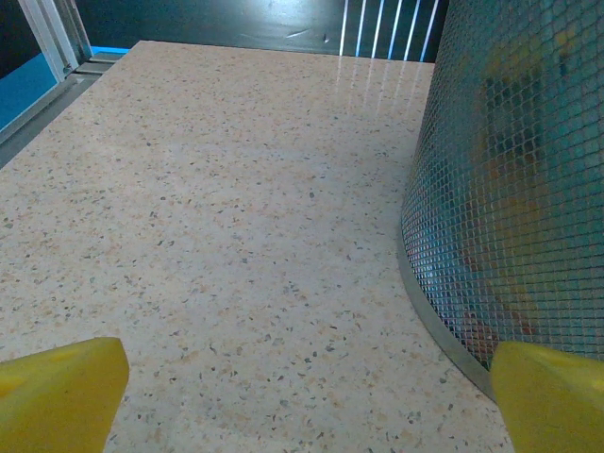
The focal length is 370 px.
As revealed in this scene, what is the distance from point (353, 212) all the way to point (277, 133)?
10.5cm

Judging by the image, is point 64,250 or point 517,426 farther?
point 64,250

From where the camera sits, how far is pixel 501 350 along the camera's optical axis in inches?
3.48

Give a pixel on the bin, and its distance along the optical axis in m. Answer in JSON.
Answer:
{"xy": [510, 189], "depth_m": 0.116}

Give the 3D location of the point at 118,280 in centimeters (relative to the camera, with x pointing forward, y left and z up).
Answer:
(19.7, 9.9, -3.0)

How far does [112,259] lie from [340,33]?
0.340 m

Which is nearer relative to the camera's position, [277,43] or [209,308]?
[209,308]

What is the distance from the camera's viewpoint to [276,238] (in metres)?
0.223

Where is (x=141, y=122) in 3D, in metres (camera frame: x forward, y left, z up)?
(0.306, 0.135, 0.087)

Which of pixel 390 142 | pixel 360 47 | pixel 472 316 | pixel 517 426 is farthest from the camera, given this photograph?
pixel 360 47

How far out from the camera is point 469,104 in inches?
4.93

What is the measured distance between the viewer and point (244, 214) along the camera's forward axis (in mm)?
236

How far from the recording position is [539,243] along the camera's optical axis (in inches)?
4.40

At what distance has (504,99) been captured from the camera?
10.9cm

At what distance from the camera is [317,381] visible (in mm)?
164

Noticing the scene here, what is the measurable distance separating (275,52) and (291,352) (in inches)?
14.06

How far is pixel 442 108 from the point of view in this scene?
146mm
